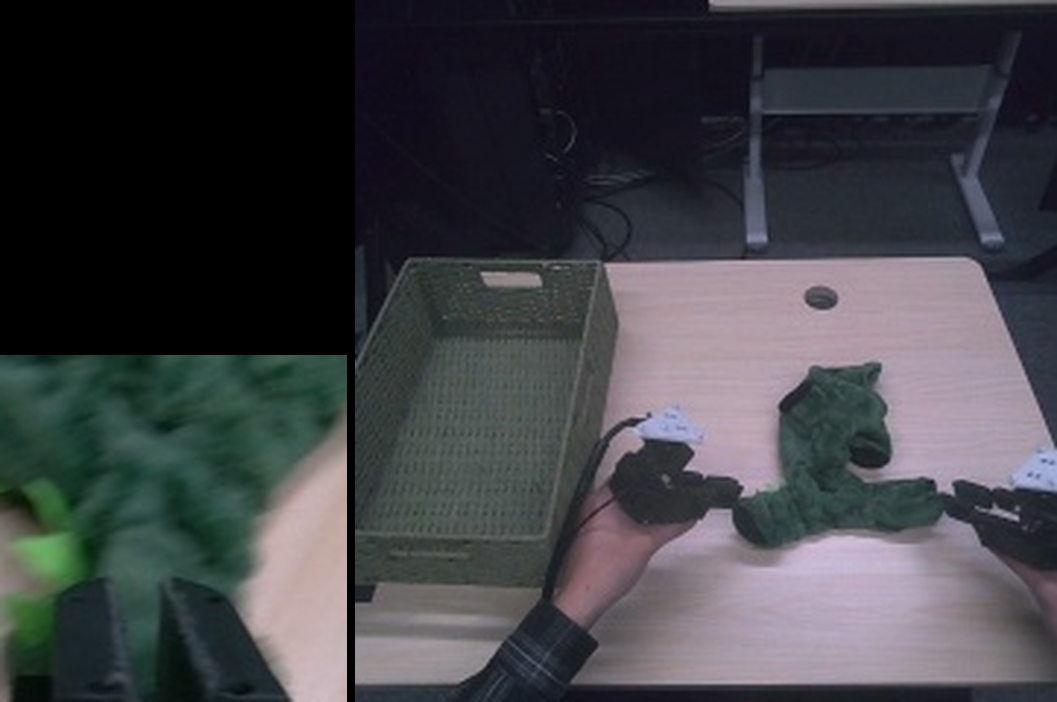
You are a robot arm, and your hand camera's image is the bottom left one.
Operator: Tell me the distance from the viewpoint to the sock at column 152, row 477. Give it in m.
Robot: About 0.183 m.
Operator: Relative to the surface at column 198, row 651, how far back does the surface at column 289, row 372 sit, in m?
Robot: Looks like 0.157 m.
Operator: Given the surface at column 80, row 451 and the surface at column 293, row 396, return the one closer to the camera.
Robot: The surface at column 80, row 451, by the look of it.
